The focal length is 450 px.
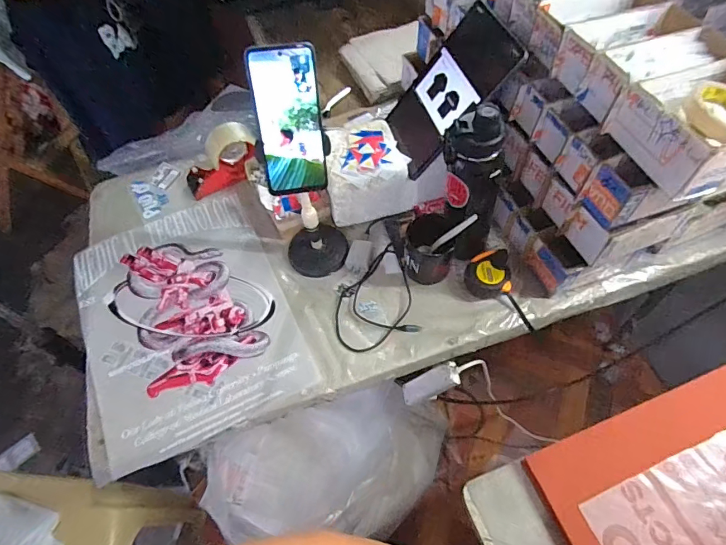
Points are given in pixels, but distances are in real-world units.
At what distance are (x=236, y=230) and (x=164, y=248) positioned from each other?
13.8 centimetres

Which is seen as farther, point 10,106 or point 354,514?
point 10,106

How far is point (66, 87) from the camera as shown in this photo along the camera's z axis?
131.8 cm

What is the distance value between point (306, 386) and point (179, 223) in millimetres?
444

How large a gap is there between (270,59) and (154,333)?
0.486 m

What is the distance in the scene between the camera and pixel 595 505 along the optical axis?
1.469 ft

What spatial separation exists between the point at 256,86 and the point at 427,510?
1.189m

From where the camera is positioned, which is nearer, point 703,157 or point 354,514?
point 703,157

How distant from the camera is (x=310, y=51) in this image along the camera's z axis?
0.497m

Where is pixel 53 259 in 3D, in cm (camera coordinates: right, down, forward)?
(-138.0, -5.6, 198.5)

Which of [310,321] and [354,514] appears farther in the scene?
[354,514]

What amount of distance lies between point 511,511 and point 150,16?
152.4 cm

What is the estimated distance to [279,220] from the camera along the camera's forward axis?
0.831m

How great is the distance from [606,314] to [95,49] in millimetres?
1766

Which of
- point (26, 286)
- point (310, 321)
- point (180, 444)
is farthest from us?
point (26, 286)

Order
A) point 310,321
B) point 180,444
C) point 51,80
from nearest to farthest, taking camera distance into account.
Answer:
point 180,444
point 310,321
point 51,80

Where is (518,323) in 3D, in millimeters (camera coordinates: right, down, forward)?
(248, 81, 713)

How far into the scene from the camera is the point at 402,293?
2.478ft

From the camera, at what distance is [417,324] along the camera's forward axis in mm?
714

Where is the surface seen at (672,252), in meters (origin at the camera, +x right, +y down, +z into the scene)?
(0.529, -0.035, 0.762)

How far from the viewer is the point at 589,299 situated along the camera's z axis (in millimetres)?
733

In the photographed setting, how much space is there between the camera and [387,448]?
0.871m

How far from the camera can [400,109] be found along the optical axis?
39.72 inches
